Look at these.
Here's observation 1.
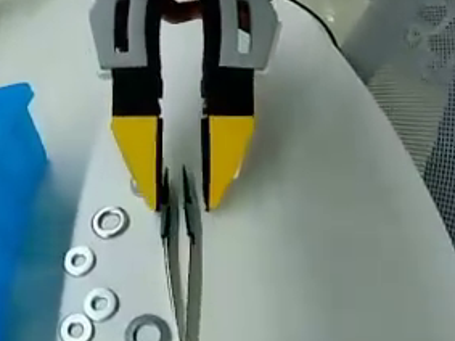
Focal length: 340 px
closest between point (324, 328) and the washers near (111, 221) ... point (324, 328)
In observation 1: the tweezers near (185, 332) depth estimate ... 12.6 centimeters
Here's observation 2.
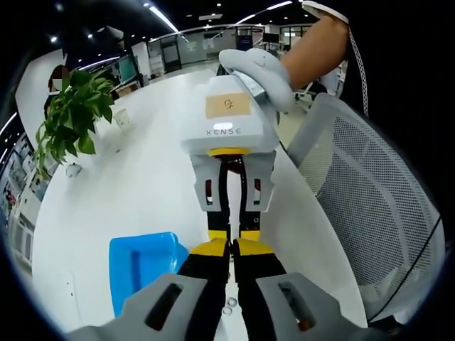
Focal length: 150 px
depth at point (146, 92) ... 94.0 centimeters
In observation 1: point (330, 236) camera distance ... 16.3 centimeters
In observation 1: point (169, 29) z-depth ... 33.3 centimeters
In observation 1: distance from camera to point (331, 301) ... 13.9 centimeters
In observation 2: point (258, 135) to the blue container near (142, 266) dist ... 25.6 centimeters
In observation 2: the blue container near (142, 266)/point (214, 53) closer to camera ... the blue container near (142, 266)
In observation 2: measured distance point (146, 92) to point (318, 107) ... 120.4 centimeters
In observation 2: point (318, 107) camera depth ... 23.8 centimeters
